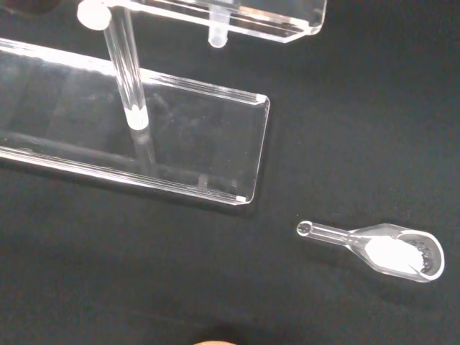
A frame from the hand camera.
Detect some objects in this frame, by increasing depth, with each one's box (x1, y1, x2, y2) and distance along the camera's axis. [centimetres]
white powder: [365, 236, 424, 274], 32.5 cm
clear plastic scoop: [297, 221, 445, 282], 32.7 cm
white powder: [124, 105, 149, 131], 33.2 cm
clear acrylic stand: [0, 0, 288, 205], 34.6 cm

